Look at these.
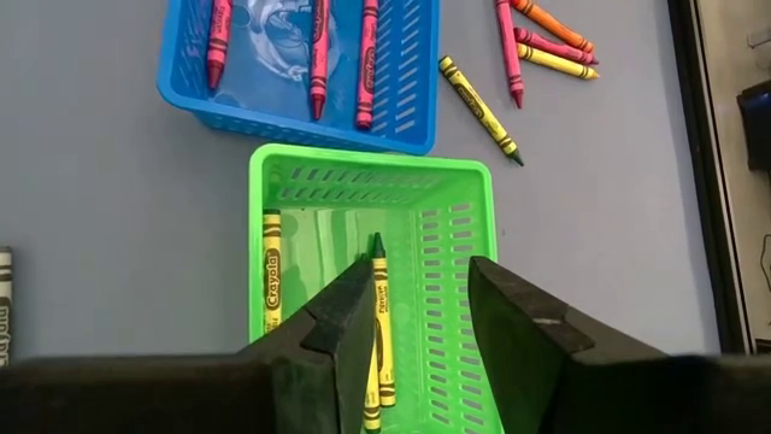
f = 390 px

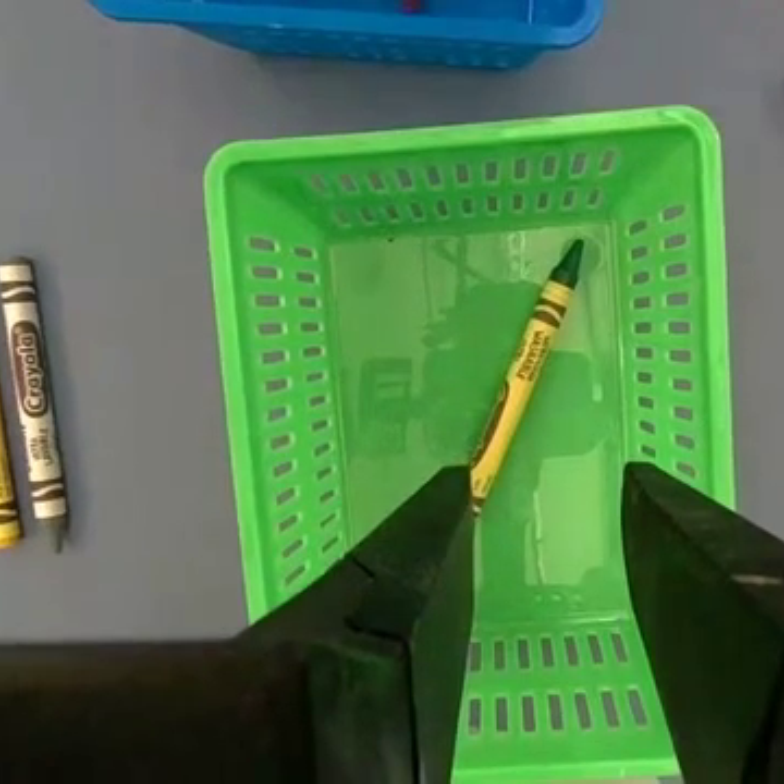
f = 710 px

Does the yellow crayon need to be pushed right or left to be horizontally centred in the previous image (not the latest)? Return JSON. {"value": "left"}
